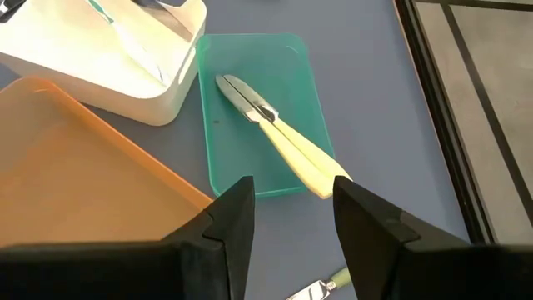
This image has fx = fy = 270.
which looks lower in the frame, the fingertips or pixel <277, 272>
pixel <277, 272>
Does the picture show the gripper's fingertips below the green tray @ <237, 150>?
yes
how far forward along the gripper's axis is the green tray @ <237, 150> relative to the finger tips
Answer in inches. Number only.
8.5
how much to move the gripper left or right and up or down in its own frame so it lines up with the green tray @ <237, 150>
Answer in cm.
4.4 left / 6.4 down
